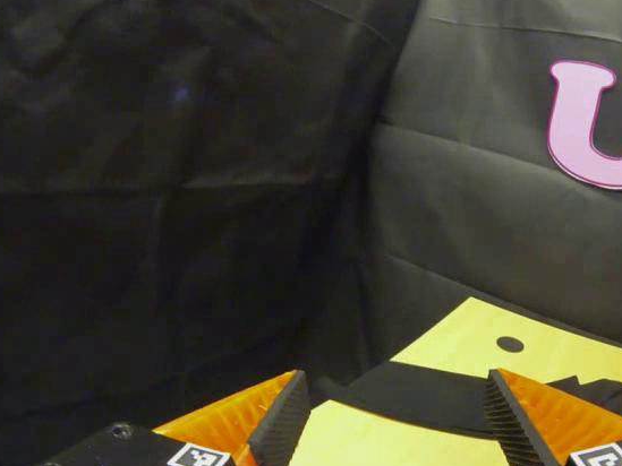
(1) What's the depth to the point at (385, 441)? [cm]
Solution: 35
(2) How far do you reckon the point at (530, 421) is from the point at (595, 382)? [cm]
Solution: 55
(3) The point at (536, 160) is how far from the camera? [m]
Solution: 0.68
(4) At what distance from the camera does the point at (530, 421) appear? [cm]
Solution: 8
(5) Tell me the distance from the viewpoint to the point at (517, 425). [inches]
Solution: 3
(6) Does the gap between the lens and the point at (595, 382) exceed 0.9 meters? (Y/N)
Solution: N
